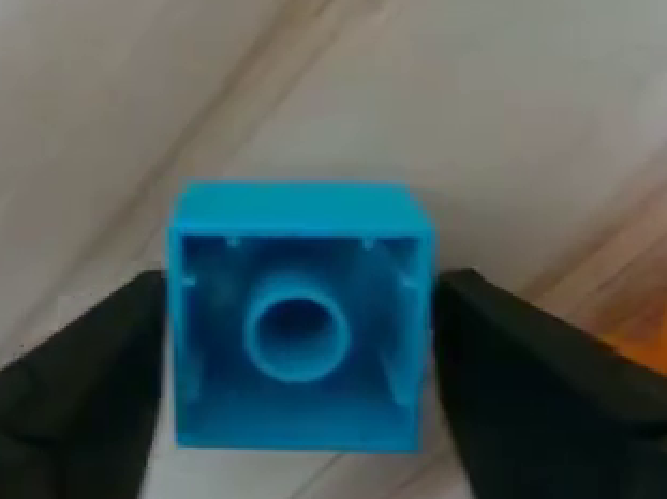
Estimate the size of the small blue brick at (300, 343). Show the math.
Real size ≈ 3.6 cm
Edges: (300, 183), (300, 448)
Apparent size = 448 - 183 = 265 px
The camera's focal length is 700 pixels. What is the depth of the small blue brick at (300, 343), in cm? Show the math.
Depth = focal length × real size / apparent size = 700 × 3.6 / 265 = 9.5 cm
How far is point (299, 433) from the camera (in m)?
0.092
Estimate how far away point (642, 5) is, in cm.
9.7
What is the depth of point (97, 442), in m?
0.069
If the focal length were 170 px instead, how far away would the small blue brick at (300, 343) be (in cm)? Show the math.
Depth = focal length × real size / apparent size = 170 × 3.6 / 265 = 2.3 cm
